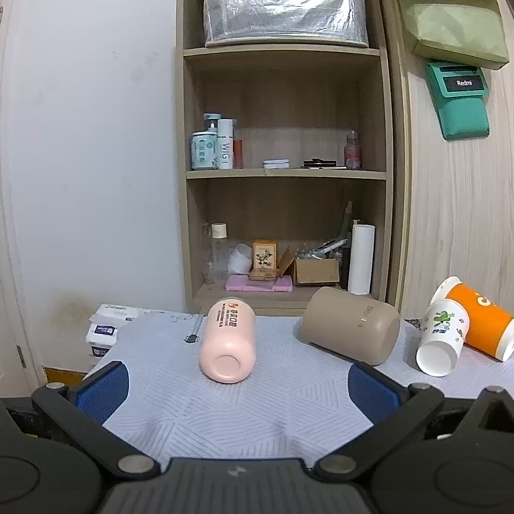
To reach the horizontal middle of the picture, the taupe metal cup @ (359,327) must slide left.
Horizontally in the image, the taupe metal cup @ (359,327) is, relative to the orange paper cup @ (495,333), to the left.
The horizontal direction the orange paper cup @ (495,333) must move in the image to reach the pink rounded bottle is left.
